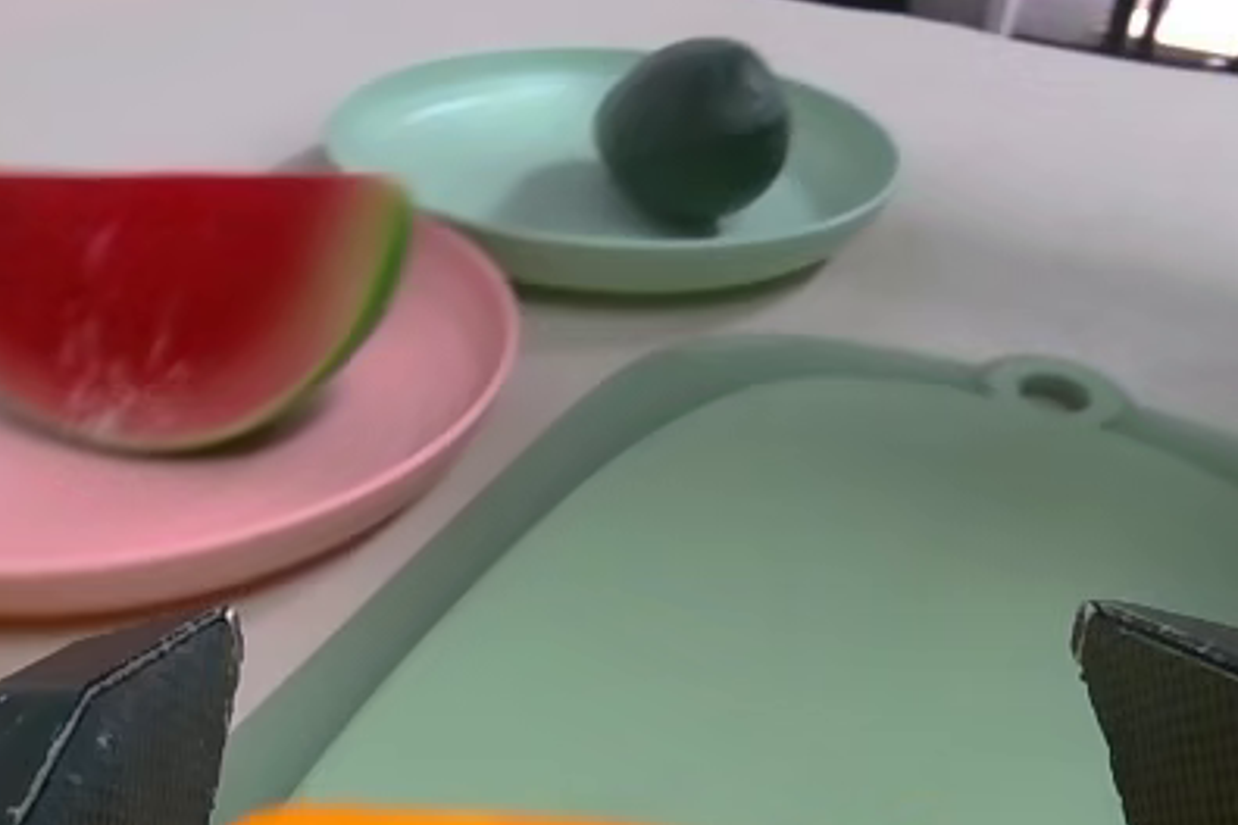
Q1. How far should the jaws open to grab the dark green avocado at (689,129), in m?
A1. Something like 0.060 meters.

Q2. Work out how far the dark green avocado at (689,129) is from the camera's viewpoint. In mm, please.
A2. The depth is 378 millimeters.

